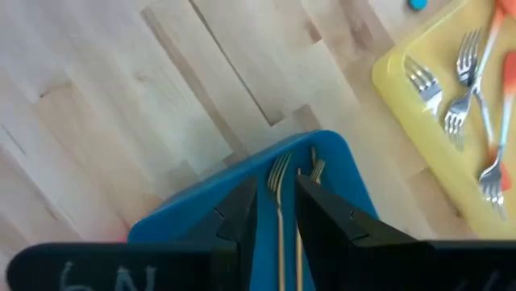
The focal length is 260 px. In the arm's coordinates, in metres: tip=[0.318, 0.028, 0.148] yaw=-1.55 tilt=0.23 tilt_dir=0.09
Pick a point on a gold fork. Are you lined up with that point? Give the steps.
Gold fork: at (280, 166)
Going straight down, the gripper lands at: (271, 147)
Offset right in the picture: about 0.010 m
Offset up in the picture: about -0.020 m
Picture right, in the arm's axes = (cos(yaw), sin(yaw)) = (cos(-1.55), sin(-1.55)) = (0.021, -1.000)
Picture up, in the arm's axes = (-sin(yaw), cos(yaw)) = (1.000, 0.021)
Move = offset right * picture right + offset up * picture up = 0.010 * (0.021, -1.000) + (-0.020) * (1.000, 0.021) = (-0.020, -0.010) m
Goal = tip + move = (0.318, 0.028) + (-0.020, -0.010) = (0.298, 0.018) m
Distance to move = sqrt((-0.020)^2 + (-0.010)^2) = 0.022 m
Lined up (within 0.02 m)? 0.022 >= 0.02, so no
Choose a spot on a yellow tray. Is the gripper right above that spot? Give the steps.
Yellow tray: at (432, 44)
Going straight down, the gripper lands at: (271, 147)
Offset right in the picture: about 0.159 m
Offset up in the picture: about 0.099 m
Picture right, in the arm's axes = (cos(yaw), sin(yaw)) = (cos(-1.55), sin(-1.55)) = (0.021, -1.000)
Picture up, in the arm's axes = (-sin(yaw), cos(yaw)) = (1.000, 0.021)
Move = offset right * picture right + offset up * picture up = 0.159 * (0.021, -1.000) + 0.099 * (1.000, 0.021) = (0.102, -0.157) m
Goal = tip + move = (0.318, 0.028) + (0.102, -0.157) = (0.420, -0.129) m
Distance to move = sqrt(0.102^2 + (-0.157)^2) = 0.187 m
Lined up (within 0.02 m)? 0.187 >= 0.02, so no
